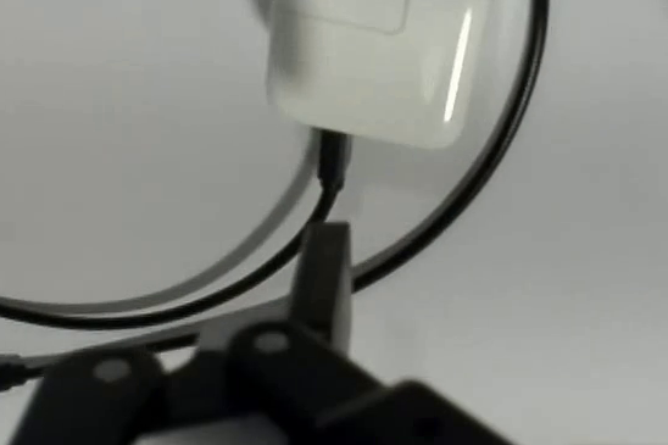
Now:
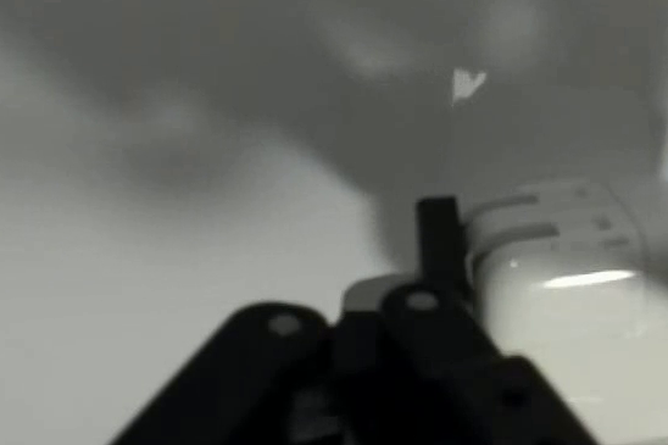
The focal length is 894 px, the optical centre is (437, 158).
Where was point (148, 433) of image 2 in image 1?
on the gripper
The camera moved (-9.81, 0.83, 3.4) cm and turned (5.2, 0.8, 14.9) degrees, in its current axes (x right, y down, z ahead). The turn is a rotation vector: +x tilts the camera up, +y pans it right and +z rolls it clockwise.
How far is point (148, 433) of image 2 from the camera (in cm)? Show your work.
In image 1: it moves with the camera, so can't triangulate
Estimated depth: about 9.6 cm
